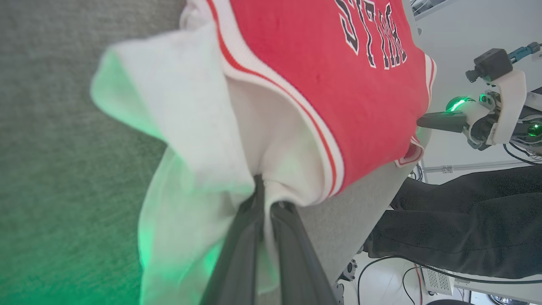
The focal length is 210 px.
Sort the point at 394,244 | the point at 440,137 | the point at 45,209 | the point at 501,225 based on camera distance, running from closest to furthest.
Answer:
the point at 45,209, the point at 501,225, the point at 394,244, the point at 440,137

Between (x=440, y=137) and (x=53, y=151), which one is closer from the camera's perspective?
(x=53, y=151)

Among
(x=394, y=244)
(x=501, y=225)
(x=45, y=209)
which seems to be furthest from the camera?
(x=394, y=244)

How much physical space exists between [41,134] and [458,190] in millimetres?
915

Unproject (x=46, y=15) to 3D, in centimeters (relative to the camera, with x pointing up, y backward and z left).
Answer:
(4.1, -5.3, 6.3)

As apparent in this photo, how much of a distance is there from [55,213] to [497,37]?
1538mm

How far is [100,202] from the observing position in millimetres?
62

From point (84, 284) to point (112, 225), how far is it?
0.018 meters

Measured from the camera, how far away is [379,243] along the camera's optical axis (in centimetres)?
59.1

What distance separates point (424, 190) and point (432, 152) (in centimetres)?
60.0

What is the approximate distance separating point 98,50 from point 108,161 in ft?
0.114

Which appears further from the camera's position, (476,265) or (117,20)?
(476,265)

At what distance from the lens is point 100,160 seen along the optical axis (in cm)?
6.1

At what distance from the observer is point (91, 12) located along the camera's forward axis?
0.061 metres

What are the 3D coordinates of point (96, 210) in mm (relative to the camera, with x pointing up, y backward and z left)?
(-15, -61, 52)

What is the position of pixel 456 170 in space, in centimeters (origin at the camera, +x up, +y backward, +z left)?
(-5.5, -113.1, -104.1)

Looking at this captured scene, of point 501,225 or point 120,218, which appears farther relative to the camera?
point 501,225

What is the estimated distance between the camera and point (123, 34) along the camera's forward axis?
0.220 ft

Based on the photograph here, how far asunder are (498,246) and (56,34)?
70.7 cm

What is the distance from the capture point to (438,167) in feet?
3.904

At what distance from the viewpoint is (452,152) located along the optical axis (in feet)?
3.713

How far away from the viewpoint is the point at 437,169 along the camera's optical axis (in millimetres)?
1197

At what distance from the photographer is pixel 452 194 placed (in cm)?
66.9
